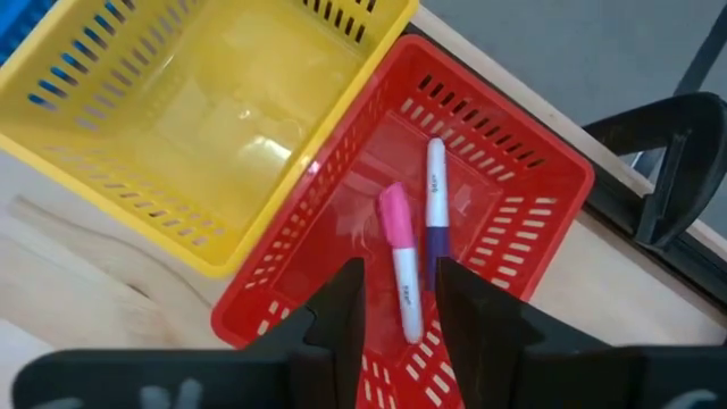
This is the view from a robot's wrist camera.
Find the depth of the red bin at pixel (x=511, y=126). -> 0.177 m or so.
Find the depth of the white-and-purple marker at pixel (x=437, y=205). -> 0.207 m or so.
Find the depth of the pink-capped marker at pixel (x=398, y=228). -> 0.205 m or so.
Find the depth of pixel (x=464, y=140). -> 0.206 m or so.
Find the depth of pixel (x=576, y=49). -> 1.215 m or so.
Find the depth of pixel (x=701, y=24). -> 1.298 m or so.
